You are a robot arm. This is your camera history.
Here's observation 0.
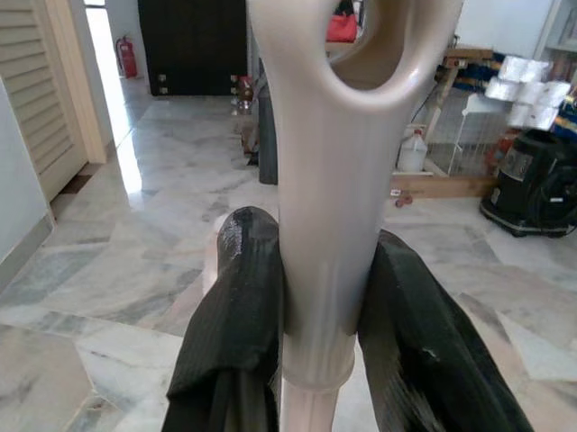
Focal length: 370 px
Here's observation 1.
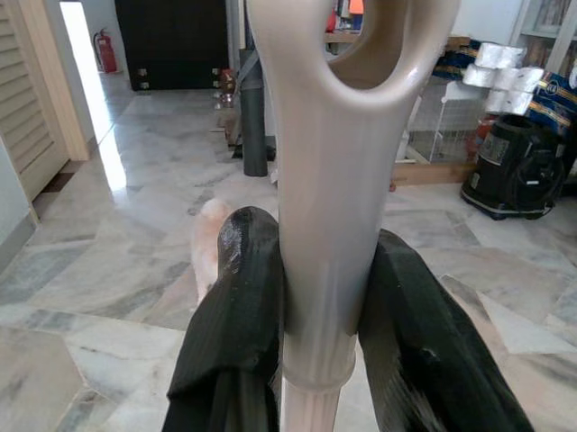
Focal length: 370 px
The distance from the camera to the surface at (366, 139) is 60 mm.
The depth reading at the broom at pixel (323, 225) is 67 mm.
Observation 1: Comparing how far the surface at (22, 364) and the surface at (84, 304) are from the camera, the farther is the surface at (84, 304).
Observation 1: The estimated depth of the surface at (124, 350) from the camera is 993 mm.
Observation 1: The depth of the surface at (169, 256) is 1350 mm.
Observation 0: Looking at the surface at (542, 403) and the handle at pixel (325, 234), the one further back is the surface at (542, 403).
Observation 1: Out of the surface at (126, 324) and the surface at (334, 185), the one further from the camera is the surface at (126, 324).
